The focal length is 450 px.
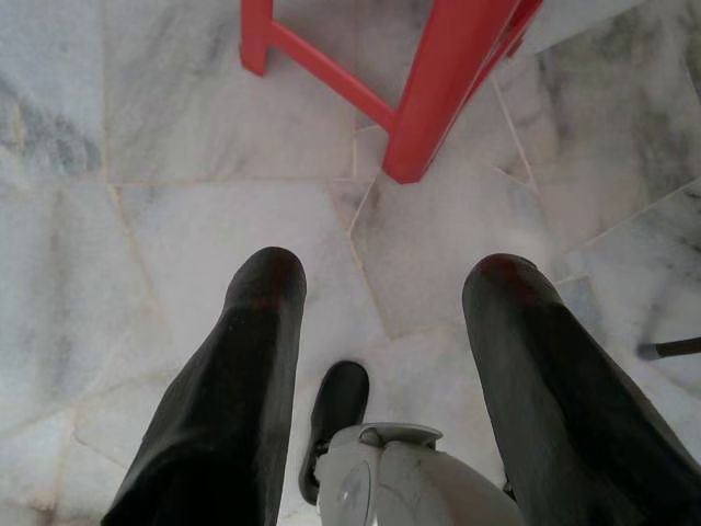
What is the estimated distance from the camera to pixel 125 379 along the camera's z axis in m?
0.607

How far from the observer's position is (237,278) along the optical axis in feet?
0.304

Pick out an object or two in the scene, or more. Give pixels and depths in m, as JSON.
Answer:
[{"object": "stool leg", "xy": [444, 92], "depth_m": 0.453}]

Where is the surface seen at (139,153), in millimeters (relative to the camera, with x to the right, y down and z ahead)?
(-309, -161, 642)

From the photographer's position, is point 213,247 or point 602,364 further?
point 213,247

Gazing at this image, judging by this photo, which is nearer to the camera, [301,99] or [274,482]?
[274,482]

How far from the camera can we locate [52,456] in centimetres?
58.8

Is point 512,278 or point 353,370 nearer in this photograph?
point 512,278

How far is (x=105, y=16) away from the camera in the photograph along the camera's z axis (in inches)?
26.03

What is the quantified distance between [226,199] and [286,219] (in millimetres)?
92

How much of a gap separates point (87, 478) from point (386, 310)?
46.2 centimetres

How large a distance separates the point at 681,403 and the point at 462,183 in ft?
1.596

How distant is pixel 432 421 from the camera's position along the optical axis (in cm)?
64.8

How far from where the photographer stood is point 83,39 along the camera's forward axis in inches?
25.73

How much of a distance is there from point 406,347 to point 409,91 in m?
0.355

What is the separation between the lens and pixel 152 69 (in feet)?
2.160

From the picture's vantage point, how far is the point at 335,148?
673 mm

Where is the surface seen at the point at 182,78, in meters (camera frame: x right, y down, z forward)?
(-0.255, -0.279, 0.661)
